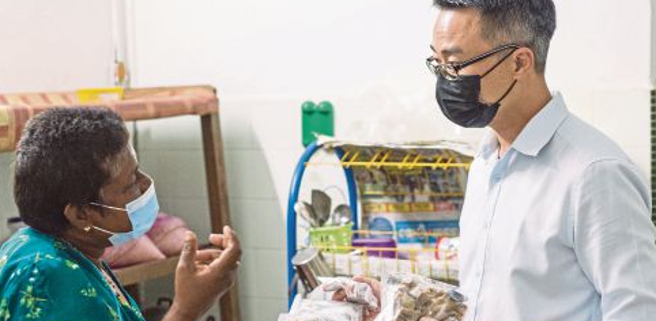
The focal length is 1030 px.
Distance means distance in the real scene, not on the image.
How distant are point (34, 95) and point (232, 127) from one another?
710 millimetres

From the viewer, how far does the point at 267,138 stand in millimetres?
3695

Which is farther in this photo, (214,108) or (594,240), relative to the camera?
(214,108)

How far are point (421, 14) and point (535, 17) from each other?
4.95 feet

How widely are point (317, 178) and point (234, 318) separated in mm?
579

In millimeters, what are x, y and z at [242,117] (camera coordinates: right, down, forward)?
(-308, -155, 3728)

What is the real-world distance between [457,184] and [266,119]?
850 millimetres

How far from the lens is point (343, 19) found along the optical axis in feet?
11.6

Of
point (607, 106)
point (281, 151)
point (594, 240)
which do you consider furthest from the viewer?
point (281, 151)

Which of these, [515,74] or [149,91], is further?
[149,91]

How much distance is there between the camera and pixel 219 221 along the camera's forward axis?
3610 mm

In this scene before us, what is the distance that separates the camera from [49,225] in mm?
1731

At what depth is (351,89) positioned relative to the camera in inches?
139

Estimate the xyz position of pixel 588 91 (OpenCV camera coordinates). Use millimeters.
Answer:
(793, -209, 3143)

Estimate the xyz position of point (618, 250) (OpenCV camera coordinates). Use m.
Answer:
(0.49, 0.15, 1.72)

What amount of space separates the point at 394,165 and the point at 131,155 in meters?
1.32

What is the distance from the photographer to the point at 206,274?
1682 mm

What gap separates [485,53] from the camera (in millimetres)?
1901

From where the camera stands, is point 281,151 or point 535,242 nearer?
point 535,242

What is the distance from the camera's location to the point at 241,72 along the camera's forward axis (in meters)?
3.72

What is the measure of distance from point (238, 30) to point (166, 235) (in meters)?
0.79

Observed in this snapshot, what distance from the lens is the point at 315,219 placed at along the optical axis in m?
3.32

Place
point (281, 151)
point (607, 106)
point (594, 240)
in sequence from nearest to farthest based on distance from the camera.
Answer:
point (594, 240)
point (607, 106)
point (281, 151)
